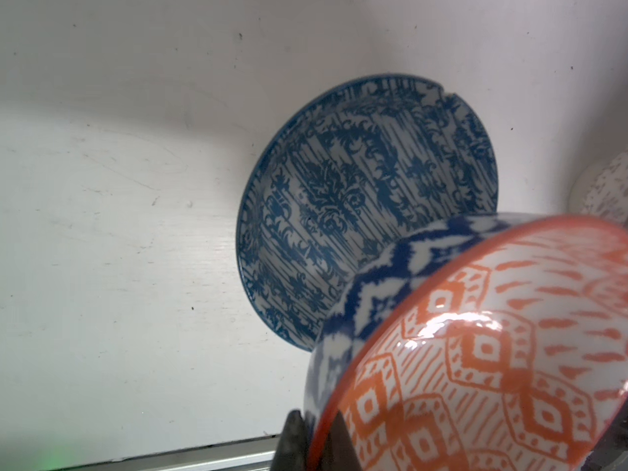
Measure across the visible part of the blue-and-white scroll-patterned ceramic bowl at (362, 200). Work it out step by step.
True size ≈ 10.8 cm
Opposite edges: (241, 278), (469, 106)
Size in the image = √((469 - 241)² + (278 - 106)²) = 286 px
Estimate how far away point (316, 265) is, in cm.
18.5
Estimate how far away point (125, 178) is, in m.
0.16
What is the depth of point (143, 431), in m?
0.21
